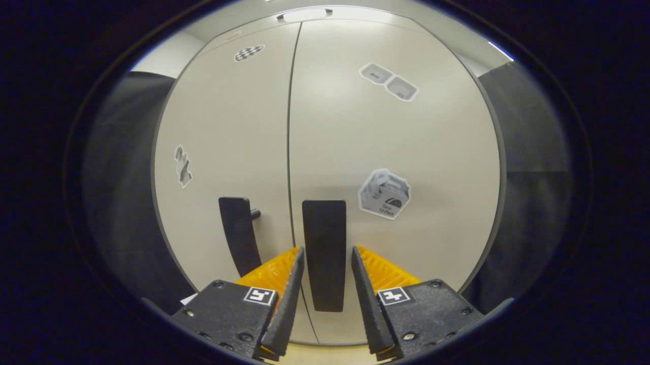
**Question:** Please determine how far apart the black vertical handle @ 325,253 and the point at 384,100 are. Answer in cm. Number only.
**Answer:** 17.3

**Question:** What's the range from the camera to the black vertical handle @ 325,253 in cm? Number only.
**Answer:** 12.7

**Question:** Let me know the depth of the point at 442,228. Answer in cm. Number only.
**Answer:** 13.9

**Question:** Please tell me the depth of the point at 353,241 as seen from the camera. Answer in cm. Number only.
**Answer:** 14.8

**Question:** Find the distance between the point at 374,220 and the camera. Answer in cm. Number only.
**Answer:** 14.5

**Question:** The point at 331,240 from the point at 353,241, distance in cm? Number only.
**Answer:** 3.4

**Question:** Camera-to-point at 331,240 range in cm? Number only.
**Answer:** 12.5

**Question:** How far does the camera sit from the point at 384,100 in cm? Number only.
**Answer:** 13.4

